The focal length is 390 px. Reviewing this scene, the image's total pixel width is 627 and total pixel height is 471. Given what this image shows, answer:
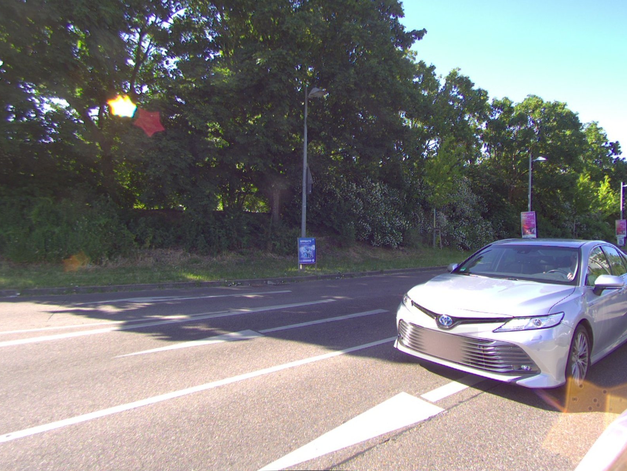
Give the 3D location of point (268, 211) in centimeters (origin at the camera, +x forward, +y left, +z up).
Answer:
(1991, 232, 119)

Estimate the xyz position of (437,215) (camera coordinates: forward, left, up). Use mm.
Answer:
(25813, -8196, 1269)

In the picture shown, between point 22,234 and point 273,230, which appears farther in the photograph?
point 273,230

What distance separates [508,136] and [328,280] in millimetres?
23070

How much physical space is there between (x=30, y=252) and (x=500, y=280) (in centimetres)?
1242

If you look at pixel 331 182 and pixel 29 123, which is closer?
pixel 29 123

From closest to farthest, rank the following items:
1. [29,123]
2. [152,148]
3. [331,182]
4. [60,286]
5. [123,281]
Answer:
[60,286], [123,281], [152,148], [29,123], [331,182]

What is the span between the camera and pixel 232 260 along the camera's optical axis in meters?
14.4

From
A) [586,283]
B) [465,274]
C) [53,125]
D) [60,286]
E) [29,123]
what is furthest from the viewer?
[29,123]

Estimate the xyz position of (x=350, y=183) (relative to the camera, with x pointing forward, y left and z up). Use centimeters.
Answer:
(2092, -198, 268)

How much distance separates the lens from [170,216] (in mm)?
16304

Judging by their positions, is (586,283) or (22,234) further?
(22,234)

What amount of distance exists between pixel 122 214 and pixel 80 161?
243 cm

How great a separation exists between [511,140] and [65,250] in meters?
28.0

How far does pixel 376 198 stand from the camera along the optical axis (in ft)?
69.0

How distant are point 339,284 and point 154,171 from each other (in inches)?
254

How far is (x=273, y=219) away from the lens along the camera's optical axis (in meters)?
16.7

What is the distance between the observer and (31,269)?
1089cm

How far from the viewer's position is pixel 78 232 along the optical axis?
12.1 metres

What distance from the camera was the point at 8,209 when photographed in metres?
12.0

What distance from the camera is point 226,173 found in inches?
562

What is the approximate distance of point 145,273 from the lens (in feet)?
37.7

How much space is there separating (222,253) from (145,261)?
277cm
